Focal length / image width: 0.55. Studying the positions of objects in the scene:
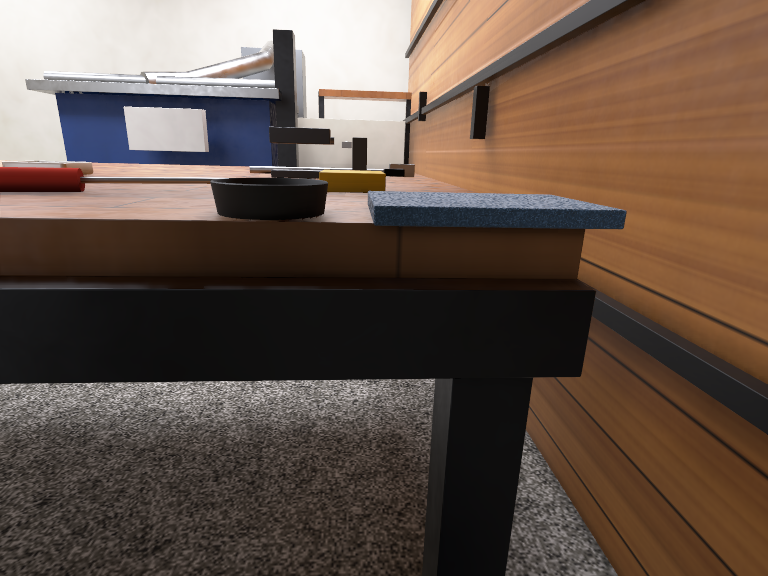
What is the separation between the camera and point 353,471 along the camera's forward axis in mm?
1389

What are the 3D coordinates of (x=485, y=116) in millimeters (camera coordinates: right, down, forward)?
(474, -800, 2035)

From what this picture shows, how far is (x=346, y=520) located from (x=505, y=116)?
1.64 m

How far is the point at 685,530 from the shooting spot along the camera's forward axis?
85.0cm

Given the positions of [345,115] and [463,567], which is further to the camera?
[345,115]

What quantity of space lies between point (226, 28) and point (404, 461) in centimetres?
538.6

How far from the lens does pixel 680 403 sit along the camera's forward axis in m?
0.86

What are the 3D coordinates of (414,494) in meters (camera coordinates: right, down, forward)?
(0.091, 0.617, 1.302)

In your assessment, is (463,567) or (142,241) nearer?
(142,241)

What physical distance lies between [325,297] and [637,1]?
1018 mm

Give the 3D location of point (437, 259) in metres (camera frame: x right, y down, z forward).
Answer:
(0.057, -0.031, 0.468)

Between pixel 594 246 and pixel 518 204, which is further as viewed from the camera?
pixel 594 246

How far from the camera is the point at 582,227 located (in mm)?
448

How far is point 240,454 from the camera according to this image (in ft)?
4.77

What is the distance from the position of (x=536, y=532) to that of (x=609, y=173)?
969 mm

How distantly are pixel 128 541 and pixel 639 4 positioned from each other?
179.8 centimetres

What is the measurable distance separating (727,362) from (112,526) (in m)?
1.46

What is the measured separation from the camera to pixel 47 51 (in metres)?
4.96

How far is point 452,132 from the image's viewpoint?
9.262ft

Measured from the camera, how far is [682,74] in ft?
2.83

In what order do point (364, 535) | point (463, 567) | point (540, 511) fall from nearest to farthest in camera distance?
point (463, 567) < point (364, 535) < point (540, 511)

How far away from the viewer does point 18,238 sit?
0.43 meters

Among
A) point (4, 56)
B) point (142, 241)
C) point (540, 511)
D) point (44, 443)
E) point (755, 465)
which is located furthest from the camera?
point (4, 56)
